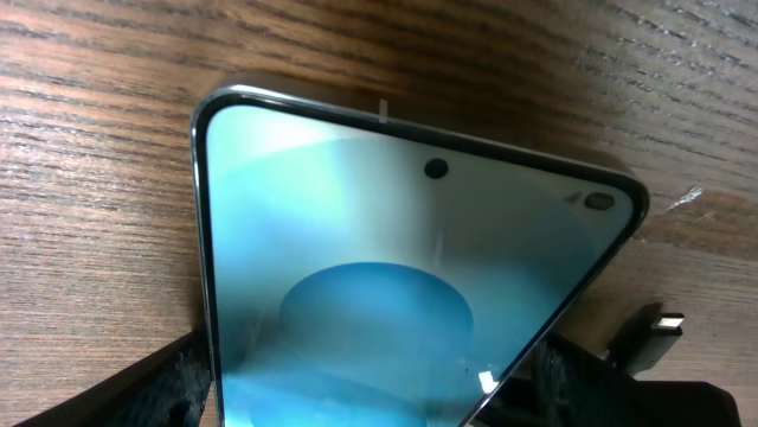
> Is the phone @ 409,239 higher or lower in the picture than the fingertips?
higher
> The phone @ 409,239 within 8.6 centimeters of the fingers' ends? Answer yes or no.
yes
